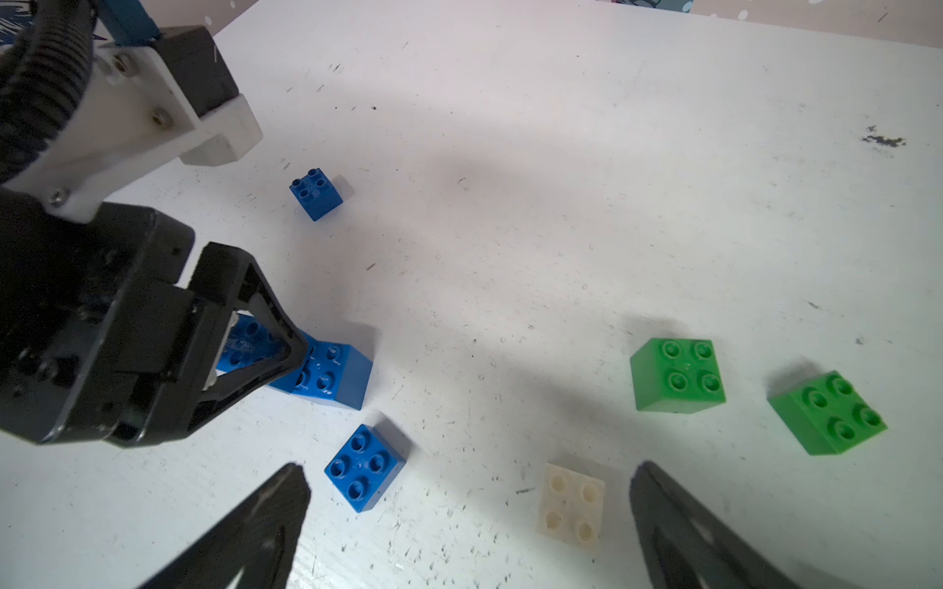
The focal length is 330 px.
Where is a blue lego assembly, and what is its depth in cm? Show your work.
Location: (365, 467)
Edges: (340, 450), (386, 488)
Apparent size = √((386 − 340)² + (488 − 450)²) = 60 px
True size ≈ 3.4 cm
Depth = focal length × true size ÷ apparent size = 330 × 3.4 ÷ 60 = 18.7 cm
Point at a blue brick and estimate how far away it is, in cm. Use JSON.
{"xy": [332, 379], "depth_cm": 19.6}
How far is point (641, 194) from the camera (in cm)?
27.8
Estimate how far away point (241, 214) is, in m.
0.317
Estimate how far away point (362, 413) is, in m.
0.224
